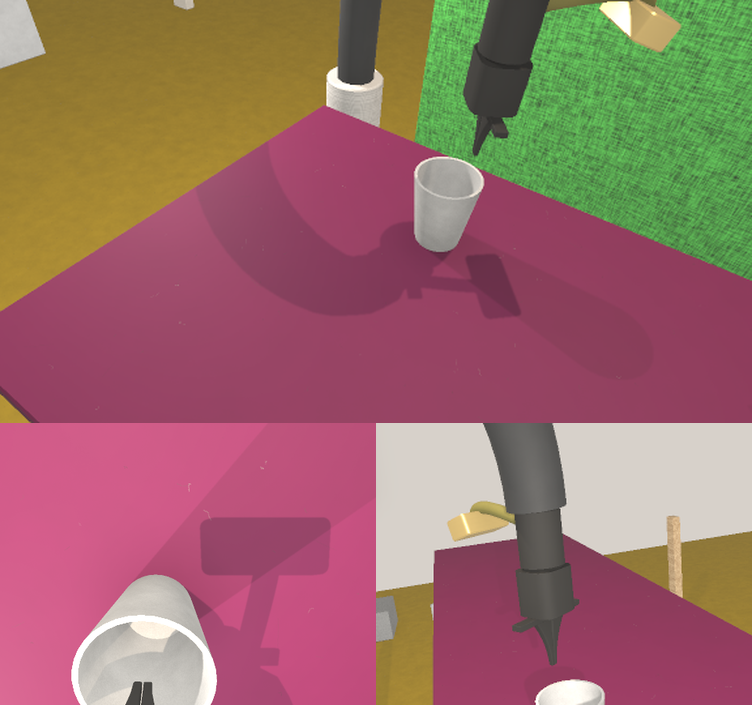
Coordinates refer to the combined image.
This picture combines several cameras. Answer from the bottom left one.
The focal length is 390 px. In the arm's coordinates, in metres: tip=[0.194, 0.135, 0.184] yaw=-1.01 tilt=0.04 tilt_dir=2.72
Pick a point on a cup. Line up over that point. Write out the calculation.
Cup: at (147, 648)
Spot straight below the gripper: (160, 583)
Offset right in the picture ~ -0.008 m
Offset up in the picture ~ -0.043 m
Picture right, in the arm's axes = (cos(yaw), sin(yaw)) = (cos(-1.01), sin(-1.01)) = (0.532, -0.847)
Picture up, in the arm's axes = (-sin(yaw), cos(yaw)) = (0.847, 0.532)
Move = offset right * picture right + offset up * picture up = -0.008 * (0.532, -0.847) + (-0.043) * (0.847, 0.532) = (-0.041, -0.016) m
New position = tip + move = (0.194, 0.135) + (-0.041, -0.016) = (0.153, 0.119) m
Distance to move = sqrt((-0.041)**2 + (-0.016)**2) = 0.044 m
Lined up before moving (within 0.02 m)? 0.044 >= 0.02, so no
